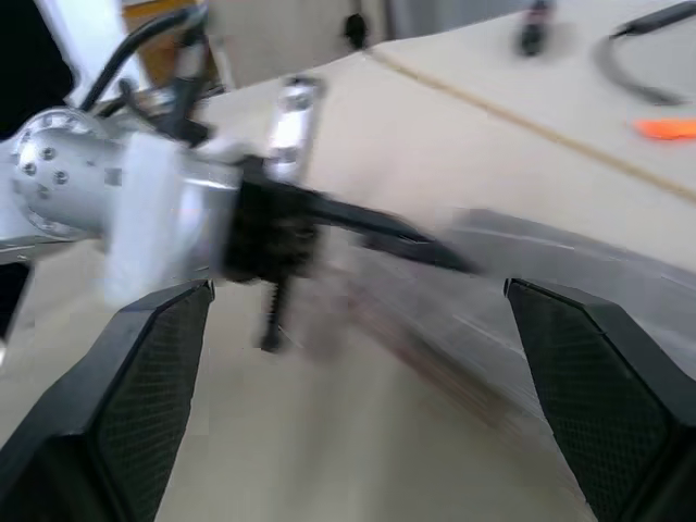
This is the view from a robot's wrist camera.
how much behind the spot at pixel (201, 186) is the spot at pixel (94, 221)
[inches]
0.9 inches
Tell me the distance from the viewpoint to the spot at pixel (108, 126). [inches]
7.5 inches
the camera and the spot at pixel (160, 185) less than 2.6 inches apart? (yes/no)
no
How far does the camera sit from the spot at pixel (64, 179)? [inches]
6.9 inches
